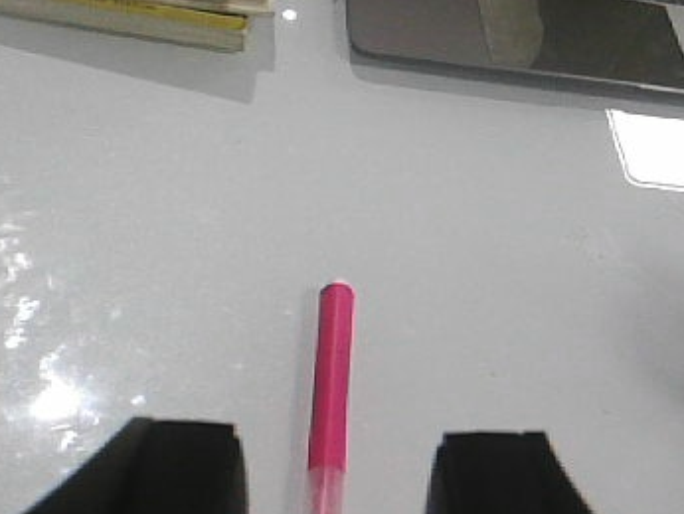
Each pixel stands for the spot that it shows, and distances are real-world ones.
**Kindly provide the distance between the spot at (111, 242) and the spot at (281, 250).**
8.0 centimeters.

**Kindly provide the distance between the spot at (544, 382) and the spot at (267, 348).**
13.1 centimeters.

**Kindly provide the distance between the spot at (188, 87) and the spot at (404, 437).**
22.8 centimeters.

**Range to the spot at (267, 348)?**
43.2 centimeters.

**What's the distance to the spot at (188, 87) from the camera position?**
52.5 centimeters.

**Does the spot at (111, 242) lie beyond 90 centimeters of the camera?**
No.

